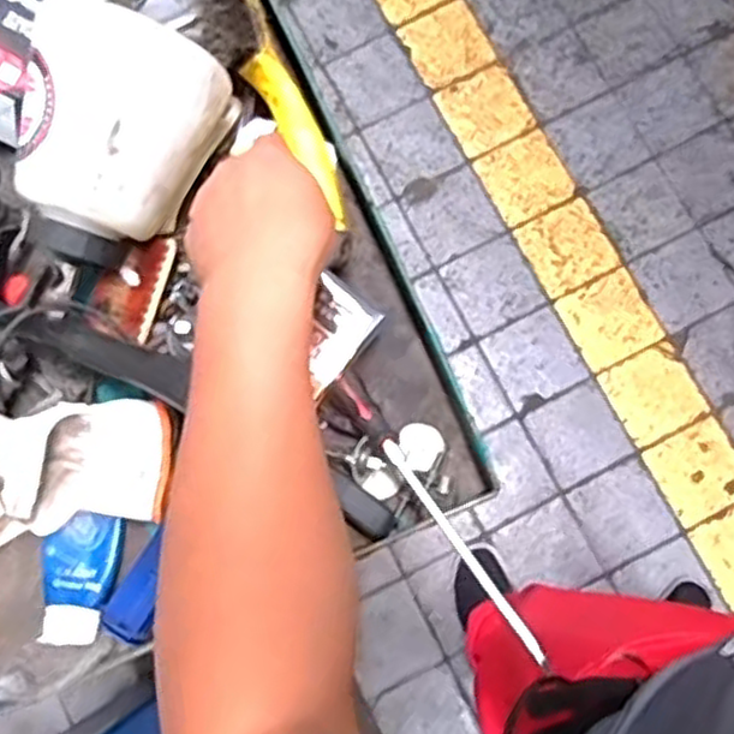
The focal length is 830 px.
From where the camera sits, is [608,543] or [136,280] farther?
[608,543]

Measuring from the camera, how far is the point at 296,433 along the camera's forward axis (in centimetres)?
37.7

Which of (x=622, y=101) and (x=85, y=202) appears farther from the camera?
(x=622, y=101)

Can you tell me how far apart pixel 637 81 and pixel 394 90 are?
45.0cm

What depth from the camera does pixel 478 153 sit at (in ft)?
5.09

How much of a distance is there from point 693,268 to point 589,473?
1.373ft

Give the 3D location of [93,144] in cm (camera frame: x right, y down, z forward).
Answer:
(-16.4, -13.3, 49.8)

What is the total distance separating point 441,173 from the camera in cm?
154.0

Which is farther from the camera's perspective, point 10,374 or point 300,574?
point 10,374

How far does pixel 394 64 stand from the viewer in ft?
5.20

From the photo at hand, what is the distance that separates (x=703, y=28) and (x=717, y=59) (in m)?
0.07

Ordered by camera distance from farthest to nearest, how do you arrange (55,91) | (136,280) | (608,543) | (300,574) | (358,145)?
(358,145), (608,543), (136,280), (55,91), (300,574)

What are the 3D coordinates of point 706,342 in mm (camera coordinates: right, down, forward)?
(597, -42, 1465)

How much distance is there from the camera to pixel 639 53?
158.0 centimetres

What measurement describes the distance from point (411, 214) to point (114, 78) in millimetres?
1060

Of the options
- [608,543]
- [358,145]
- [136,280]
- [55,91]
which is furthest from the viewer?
[358,145]

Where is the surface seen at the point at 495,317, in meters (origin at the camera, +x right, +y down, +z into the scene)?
(0.229, -0.088, 1.485)

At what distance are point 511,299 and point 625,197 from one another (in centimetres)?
28.5

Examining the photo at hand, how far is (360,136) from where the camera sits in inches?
60.83

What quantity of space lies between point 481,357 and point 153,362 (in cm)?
100.9

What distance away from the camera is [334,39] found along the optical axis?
1.60 m

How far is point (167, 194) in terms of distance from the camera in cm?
53.9

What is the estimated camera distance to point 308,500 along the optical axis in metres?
0.37
